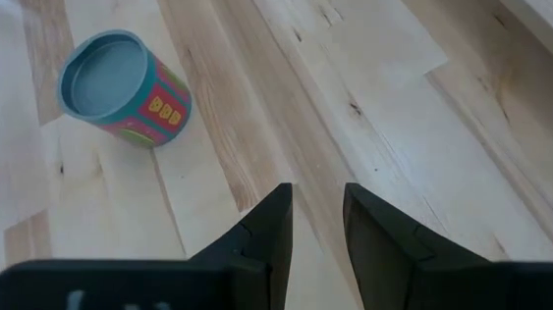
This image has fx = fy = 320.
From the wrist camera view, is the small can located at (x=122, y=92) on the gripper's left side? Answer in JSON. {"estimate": true}
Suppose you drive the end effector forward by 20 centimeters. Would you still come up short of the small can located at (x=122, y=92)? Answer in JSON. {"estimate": false}
